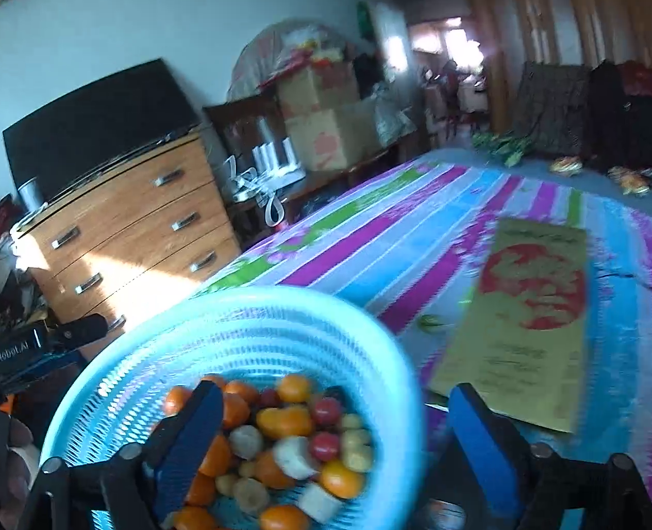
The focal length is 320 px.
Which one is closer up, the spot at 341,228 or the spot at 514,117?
the spot at 341,228

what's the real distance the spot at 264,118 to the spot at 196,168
around 72 centimeters

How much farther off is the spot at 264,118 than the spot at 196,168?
around 54 centimeters

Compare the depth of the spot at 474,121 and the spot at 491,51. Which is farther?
the spot at 474,121

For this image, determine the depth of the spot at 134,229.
around 97 centimeters

